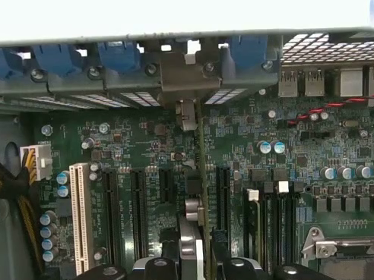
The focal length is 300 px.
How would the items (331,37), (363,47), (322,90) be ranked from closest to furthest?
(331,37), (363,47), (322,90)

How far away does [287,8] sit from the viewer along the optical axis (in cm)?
6.5

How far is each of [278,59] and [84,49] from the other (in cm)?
6.7

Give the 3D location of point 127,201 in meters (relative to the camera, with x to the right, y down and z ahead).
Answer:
(-0.043, 0.045, 0.216)

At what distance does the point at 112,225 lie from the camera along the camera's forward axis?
0.702 feet

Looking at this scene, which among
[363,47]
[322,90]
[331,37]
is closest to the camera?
[331,37]

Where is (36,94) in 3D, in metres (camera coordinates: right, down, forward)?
(-0.056, -0.017, 0.111)

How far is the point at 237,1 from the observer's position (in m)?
0.065

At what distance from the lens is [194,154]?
0.216 metres

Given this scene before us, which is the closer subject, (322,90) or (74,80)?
(74,80)

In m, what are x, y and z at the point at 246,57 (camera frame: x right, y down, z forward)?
(0.019, -0.026, 0.097)

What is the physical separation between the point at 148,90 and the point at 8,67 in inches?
1.88

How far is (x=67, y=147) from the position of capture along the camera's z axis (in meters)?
0.214

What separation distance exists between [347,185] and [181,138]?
4.91 inches

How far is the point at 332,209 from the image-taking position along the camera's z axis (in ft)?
0.698

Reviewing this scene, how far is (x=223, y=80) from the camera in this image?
0.350 feet

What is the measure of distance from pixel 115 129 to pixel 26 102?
84 mm

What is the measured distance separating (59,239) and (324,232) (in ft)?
0.641

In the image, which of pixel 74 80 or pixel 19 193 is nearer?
pixel 74 80

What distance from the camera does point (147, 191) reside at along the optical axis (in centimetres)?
21.6

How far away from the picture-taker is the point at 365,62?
0.179 m

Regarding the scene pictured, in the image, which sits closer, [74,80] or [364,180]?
[74,80]

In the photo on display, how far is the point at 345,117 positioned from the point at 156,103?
0.450ft
